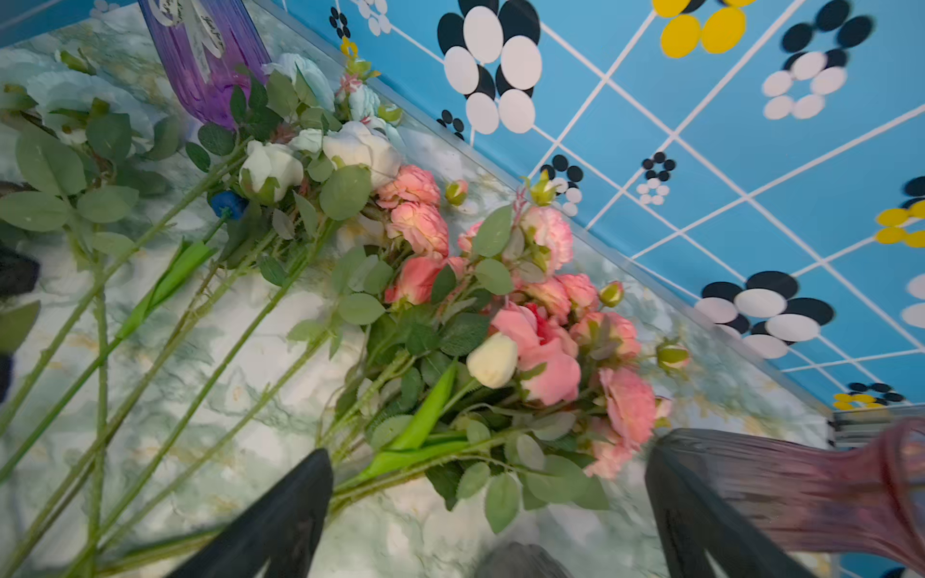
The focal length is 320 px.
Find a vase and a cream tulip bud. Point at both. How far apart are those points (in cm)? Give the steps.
Vase: pixel (204, 32), depth ≈ 28.7 cm
Cream tulip bud: pixel (493, 360), depth ≈ 27.2 cm
Gap in the image plane ≈ 37.2 cm
Depth gap = 28.7 - 27.2 = 1.5 cm
Distance = sqrt(gap in the image plane^2 + depth gap^2) = sqrt(37.2^2 + 1.5^2) = 37.2 cm
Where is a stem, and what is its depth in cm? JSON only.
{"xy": [235, 159], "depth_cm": 35.0}
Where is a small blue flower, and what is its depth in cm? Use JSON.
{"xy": [226, 201], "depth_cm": 33.3}
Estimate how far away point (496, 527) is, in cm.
25.4
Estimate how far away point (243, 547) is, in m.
0.068
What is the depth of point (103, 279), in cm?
29.0
